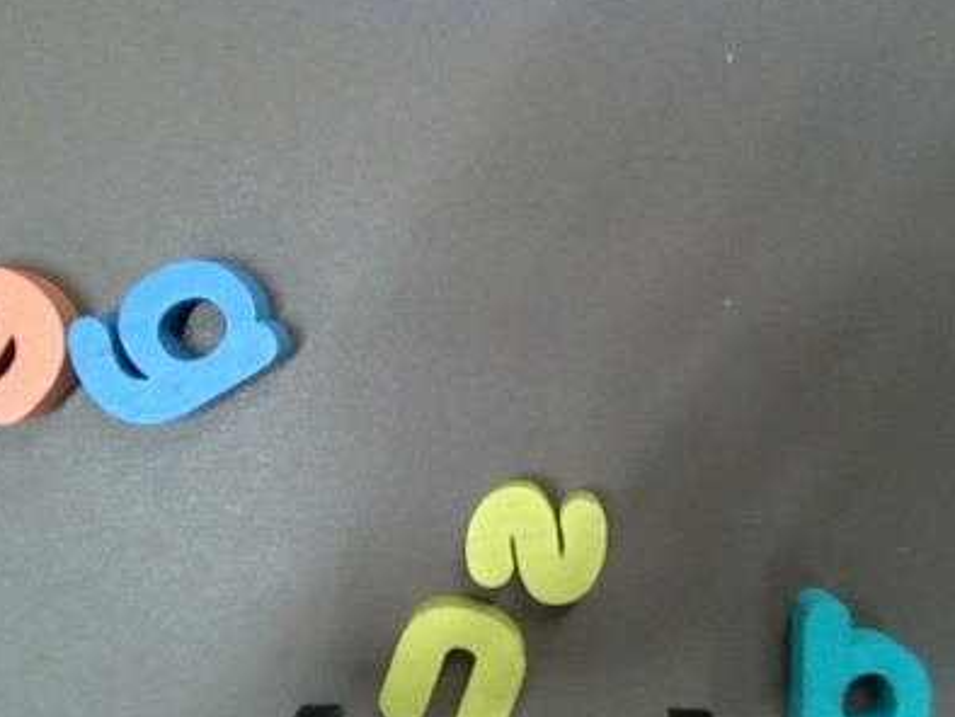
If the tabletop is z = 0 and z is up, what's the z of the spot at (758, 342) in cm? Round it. 0 cm
